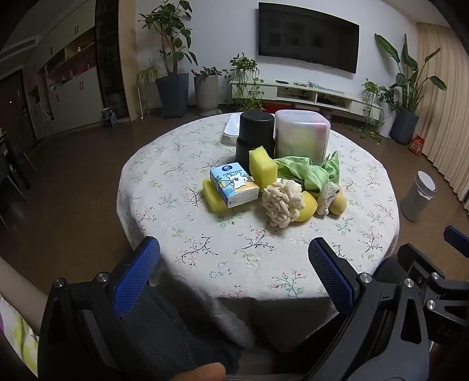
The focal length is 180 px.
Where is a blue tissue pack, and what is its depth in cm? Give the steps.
Location: (234, 185)
Edge pixels: (218, 193), (248, 174)
Size in the image = √((248 - 218)² + (193 - 174)²) = 36 px
Actual size ≈ 5.6 cm
Depth = focal length · actual size / size in the image = 180 · 5.6 / 36 = 28.0 cm
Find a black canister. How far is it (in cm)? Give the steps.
Location: (256, 135)
Edge pixels: (236, 141), (275, 144)
Size in the image = √((275 - 236)² + (144 - 141)²) = 39 px
Actual size ≈ 7.9 cm
Depth = focal length · actual size / size in the image = 180 · 7.9 / 39 = 36.5 cm
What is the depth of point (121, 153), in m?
1.450
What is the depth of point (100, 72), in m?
1.640
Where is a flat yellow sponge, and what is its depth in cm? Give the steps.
Location: (212, 198)
Edge pixels: (202, 182), (221, 212)
Size in the image = √((221 - 202)² + (212 - 182)²) = 36 px
Actual size ≈ 6.2 cm
Depth = focal length · actual size / size in the image = 180 · 6.2 / 36 = 31.0 cm
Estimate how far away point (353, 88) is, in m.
1.808
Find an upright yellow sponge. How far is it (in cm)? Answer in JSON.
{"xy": [263, 167], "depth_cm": 26.2}
